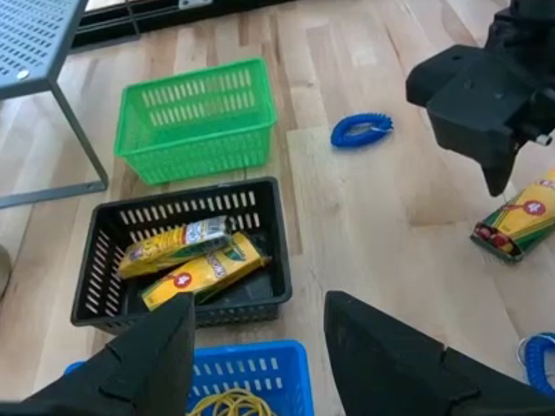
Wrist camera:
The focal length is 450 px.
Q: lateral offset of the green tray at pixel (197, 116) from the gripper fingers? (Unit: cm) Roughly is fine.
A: left: 4 centimeters
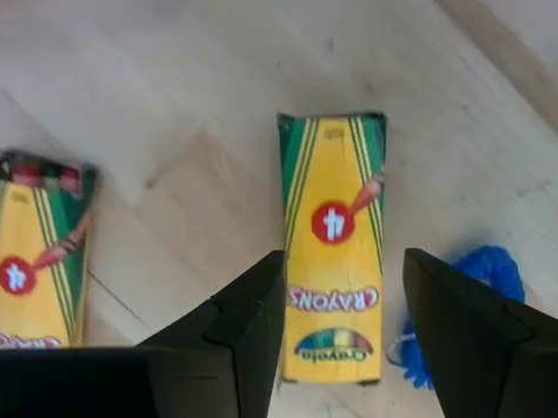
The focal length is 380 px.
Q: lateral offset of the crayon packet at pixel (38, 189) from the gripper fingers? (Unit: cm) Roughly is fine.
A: left: 11 centimeters
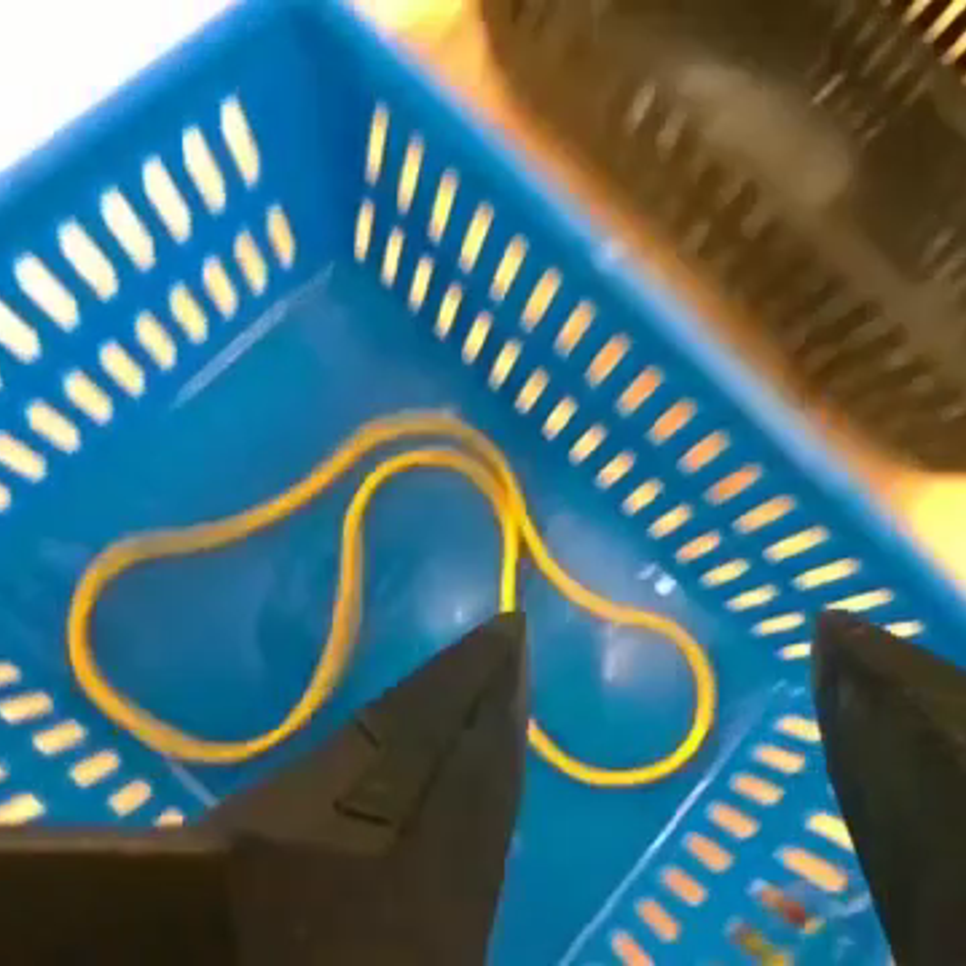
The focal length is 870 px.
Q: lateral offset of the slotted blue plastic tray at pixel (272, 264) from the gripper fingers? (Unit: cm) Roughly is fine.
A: left: 7 centimeters
